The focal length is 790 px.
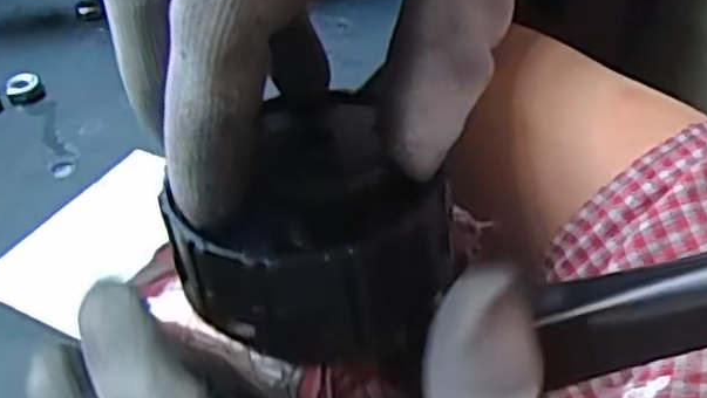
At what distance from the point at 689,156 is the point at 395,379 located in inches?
10.05

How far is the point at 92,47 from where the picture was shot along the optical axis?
34.9 centimetres

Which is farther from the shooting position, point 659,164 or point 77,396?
point 659,164

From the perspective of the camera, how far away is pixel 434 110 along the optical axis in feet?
0.540

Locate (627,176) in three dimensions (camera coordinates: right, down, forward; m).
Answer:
(0.133, -0.011, 0.379)

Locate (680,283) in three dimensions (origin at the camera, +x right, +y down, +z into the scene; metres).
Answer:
(0.073, 0.019, 0.173)

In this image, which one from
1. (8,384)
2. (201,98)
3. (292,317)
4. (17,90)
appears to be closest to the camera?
(201,98)

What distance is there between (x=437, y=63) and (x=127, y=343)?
0.087 meters

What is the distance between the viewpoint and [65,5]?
1.218 ft

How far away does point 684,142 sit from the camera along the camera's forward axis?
38.0 centimetres

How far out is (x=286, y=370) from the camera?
0.583 ft

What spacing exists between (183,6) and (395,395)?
0.097 metres

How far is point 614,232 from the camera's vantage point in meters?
0.376

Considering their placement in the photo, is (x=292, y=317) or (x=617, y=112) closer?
(x=292, y=317)

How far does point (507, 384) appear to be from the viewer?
0.161 m

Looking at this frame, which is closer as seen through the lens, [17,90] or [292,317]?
[292,317]

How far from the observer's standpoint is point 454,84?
164mm

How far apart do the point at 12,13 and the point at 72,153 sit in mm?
120

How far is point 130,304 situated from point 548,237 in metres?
0.280

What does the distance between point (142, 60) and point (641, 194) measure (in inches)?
11.00

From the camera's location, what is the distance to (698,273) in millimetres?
170

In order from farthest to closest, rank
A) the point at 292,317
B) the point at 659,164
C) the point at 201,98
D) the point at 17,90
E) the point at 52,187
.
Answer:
the point at 659,164 > the point at 17,90 > the point at 52,187 > the point at 292,317 > the point at 201,98

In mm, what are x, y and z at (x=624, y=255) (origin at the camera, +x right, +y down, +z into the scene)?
(126, 26, 362)
